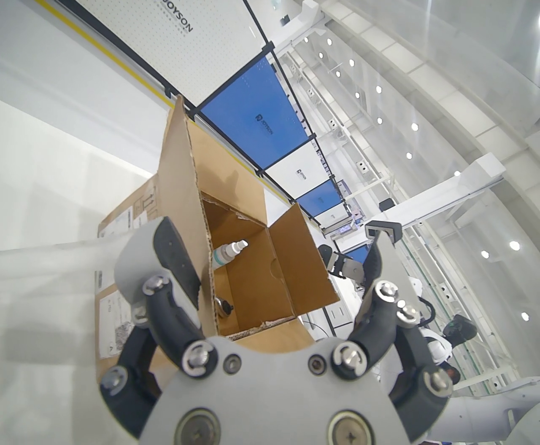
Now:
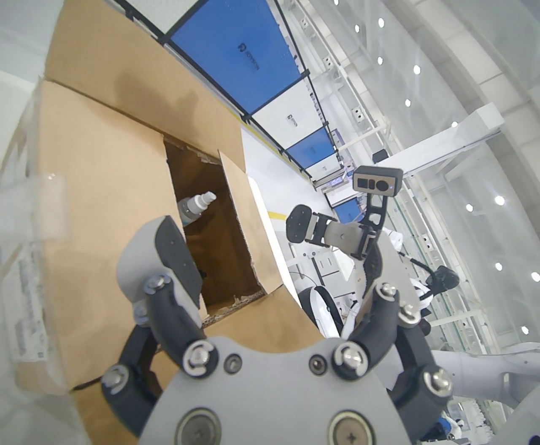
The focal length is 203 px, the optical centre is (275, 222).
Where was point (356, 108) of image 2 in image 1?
[360, 162]
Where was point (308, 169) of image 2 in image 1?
[316, 217]
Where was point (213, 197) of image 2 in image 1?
[245, 244]
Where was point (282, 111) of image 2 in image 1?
[292, 167]
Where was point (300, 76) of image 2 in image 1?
[308, 138]
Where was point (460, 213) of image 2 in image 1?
[476, 260]
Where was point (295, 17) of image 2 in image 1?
[303, 88]
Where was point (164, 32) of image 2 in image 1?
[196, 105]
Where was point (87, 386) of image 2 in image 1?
hidden
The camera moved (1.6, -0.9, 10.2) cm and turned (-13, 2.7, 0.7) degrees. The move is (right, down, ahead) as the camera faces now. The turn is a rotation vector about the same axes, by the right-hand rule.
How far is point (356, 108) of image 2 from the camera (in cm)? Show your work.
In image 1: (360, 162)
Lens distortion: small
With the camera's turn undone = (360, 162) rotated by (13, -2.7, -0.7) degrees = (356, 108)
Parallax in x = 356 − 356 = 0 px, too small to triangulate
Depth ≈ 536.8 cm
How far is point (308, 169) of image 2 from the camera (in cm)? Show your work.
In image 1: (316, 217)
Lens distortion: small
With the camera's turn undone = (316, 217) rotated by (13, -2.7, -0.7) degrees = (307, 170)
Parallax in x = 307 − 308 = -1 px, too small to triangulate
Depth ≈ 530.0 cm
